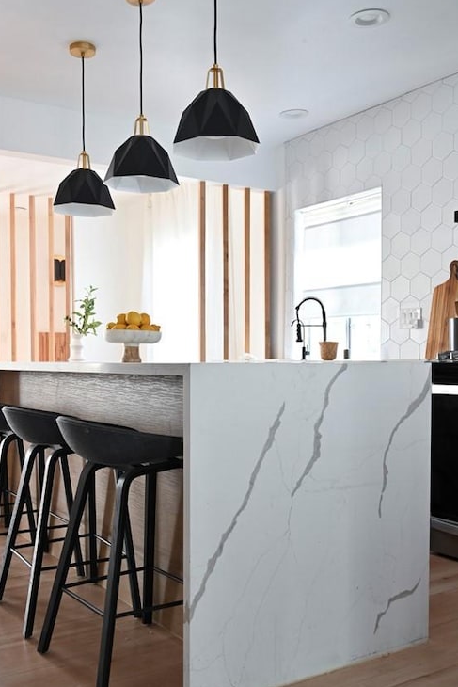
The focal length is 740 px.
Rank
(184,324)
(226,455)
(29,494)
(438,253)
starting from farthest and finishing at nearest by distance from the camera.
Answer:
(184,324)
(438,253)
(29,494)
(226,455)

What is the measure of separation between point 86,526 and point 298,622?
126 cm

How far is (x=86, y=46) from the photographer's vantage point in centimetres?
389

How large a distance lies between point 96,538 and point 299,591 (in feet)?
3.82

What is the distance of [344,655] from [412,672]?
8.0 inches

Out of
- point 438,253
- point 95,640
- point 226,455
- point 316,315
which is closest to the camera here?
point 226,455

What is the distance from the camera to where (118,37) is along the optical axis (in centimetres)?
380

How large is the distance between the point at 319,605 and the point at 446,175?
2.96 metres

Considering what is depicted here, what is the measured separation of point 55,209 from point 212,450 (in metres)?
2.29

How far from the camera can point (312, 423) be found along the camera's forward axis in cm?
220

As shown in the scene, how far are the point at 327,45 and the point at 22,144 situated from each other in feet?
6.67

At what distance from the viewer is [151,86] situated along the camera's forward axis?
178 inches

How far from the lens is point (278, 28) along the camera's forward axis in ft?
12.3

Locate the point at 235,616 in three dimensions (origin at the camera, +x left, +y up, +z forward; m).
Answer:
(-0.02, -0.76, 2.02)

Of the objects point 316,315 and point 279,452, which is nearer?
point 279,452

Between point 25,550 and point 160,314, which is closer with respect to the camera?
point 25,550

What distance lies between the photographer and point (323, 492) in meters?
2.22

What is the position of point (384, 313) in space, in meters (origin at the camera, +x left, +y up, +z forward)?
(-1.00, 0.19, 4.82)

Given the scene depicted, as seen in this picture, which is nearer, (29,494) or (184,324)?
(29,494)

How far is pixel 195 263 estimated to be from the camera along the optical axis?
665 cm

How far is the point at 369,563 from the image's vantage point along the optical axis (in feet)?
7.59

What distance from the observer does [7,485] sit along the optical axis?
3.82m

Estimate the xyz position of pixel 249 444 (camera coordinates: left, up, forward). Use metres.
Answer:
(-0.06, -0.28, 2.06)
